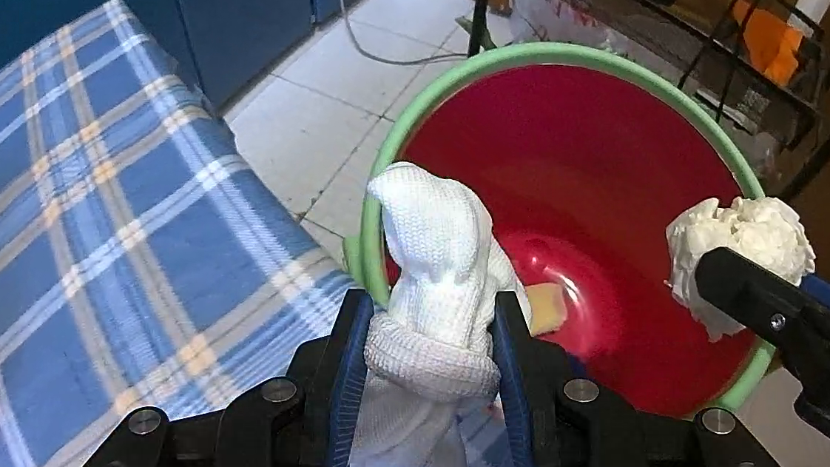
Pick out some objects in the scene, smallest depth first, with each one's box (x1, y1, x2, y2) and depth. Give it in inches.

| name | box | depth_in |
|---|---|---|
| red plastic bucket | [352, 44, 772, 416] | 13.9 |
| orange plastic bag | [733, 0, 803, 87] | 15.3 |
| yellow sponge | [525, 283, 567, 337] | 17.1 |

